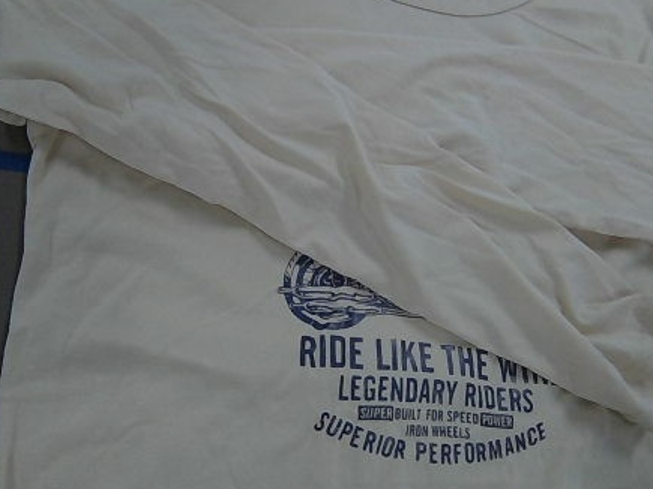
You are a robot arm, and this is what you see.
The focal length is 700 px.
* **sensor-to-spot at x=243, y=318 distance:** 13.8 inches
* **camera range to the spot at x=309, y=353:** 14.0 inches
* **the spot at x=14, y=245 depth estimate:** 13.2 inches
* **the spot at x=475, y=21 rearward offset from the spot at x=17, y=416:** 5.8 inches
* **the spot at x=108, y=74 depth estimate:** 14.6 inches
